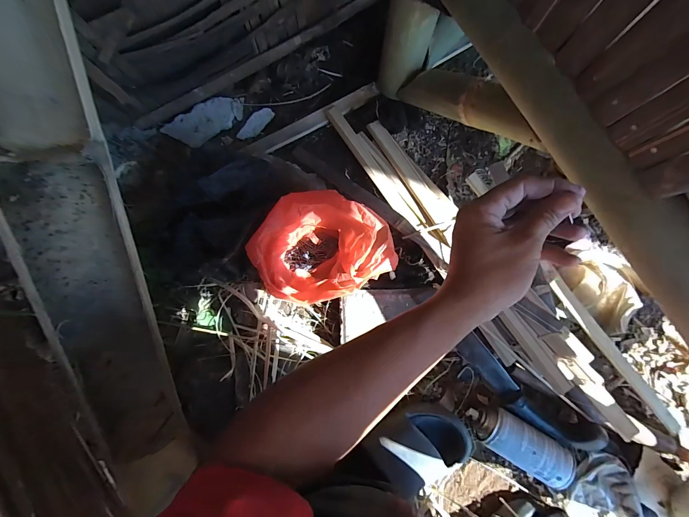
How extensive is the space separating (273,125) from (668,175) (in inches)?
21.19

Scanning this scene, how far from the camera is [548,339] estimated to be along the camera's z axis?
46.7cm

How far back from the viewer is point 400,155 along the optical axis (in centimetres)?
53.4

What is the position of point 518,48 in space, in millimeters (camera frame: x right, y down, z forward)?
(167, -202, 291)

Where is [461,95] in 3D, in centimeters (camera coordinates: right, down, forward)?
(15.2, -21.2, 39.3)

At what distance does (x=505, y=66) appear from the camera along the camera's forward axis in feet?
1.01

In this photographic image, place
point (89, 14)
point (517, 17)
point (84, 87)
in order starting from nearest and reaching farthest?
point (84, 87), point (517, 17), point (89, 14)

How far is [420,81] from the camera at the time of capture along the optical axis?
18.53 inches

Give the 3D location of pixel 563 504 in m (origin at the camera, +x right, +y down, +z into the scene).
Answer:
(0.361, 0.406, 0.499)

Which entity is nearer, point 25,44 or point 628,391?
point 25,44

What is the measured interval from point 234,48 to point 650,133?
0.54 metres

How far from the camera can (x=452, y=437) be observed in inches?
18.82

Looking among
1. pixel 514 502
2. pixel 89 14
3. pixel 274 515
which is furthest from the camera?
pixel 514 502

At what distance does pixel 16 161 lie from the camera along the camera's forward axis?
0.26 metres

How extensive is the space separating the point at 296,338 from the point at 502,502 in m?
0.44

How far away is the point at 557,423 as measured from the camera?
0.52 m

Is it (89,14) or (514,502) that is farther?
(514,502)

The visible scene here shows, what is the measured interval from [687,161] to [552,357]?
1.085 feet

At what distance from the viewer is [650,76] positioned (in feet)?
0.71

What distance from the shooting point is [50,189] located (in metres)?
0.29

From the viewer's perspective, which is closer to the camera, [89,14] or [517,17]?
[517,17]

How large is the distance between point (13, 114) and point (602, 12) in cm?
46.4

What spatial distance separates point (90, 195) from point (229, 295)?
26.8 cm
